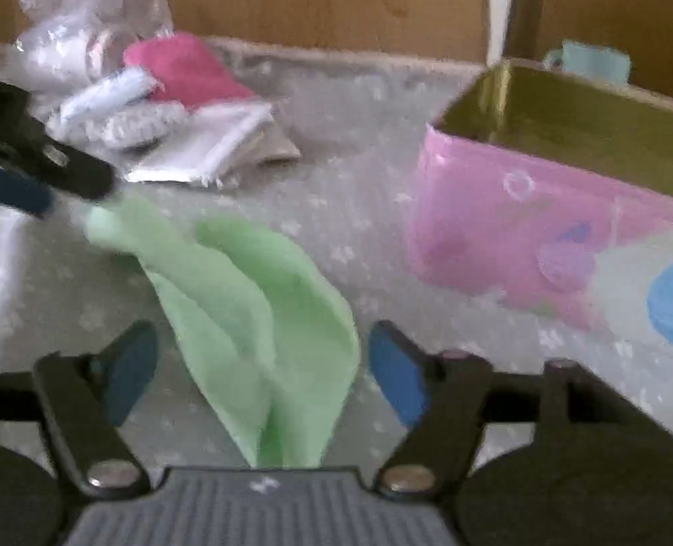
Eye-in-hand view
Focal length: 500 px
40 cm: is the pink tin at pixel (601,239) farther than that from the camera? no
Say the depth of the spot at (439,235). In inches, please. 8.8 in
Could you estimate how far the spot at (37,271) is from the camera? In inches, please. 8.4 in
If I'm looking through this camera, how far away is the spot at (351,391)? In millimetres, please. 173 mm
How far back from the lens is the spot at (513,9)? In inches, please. 18.4 in
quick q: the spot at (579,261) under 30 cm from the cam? yes
